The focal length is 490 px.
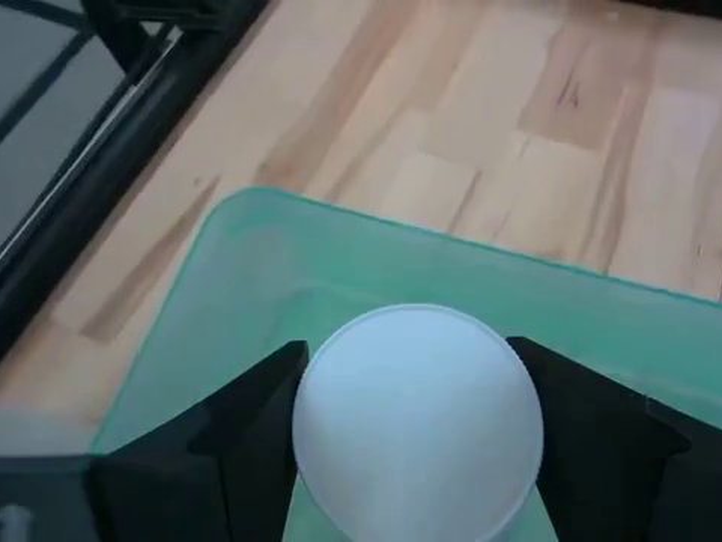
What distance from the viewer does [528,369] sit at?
91 millimetres

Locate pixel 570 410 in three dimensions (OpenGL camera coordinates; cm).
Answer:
(3.3, -2.2, -7.7)

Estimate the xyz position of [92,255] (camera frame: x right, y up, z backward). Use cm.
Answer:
(-14.5, 0.8, -26.2)

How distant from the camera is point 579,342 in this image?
20.7 centimetres

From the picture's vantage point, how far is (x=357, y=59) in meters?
0.298

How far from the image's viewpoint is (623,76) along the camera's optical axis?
0.863 ft

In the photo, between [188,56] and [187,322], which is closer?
[187,322]

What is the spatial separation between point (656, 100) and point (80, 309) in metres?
0.318

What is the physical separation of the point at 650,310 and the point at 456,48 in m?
0.183

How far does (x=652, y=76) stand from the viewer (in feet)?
0.854

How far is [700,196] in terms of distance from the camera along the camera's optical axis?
0.744ft

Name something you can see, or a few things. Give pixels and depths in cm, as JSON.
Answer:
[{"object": "white cap", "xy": [325, 363], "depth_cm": 9.3}]

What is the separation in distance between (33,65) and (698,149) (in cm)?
215.1

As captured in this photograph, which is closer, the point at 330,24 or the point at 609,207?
the point at 609,207

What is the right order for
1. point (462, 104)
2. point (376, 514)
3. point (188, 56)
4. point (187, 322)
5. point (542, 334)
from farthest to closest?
point (188, 56)
point (462, 104)
point (187, 322)
point (542, 334)
point (376, 514)

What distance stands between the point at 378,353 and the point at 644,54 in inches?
10.52

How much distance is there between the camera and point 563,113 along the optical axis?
25.8cm

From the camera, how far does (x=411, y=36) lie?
29.9 cm
